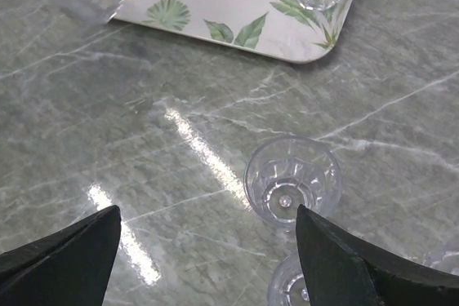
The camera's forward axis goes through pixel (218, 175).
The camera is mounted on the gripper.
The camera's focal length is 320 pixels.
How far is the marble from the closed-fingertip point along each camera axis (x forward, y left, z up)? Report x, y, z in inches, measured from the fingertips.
11.4, 7.3, 3.7
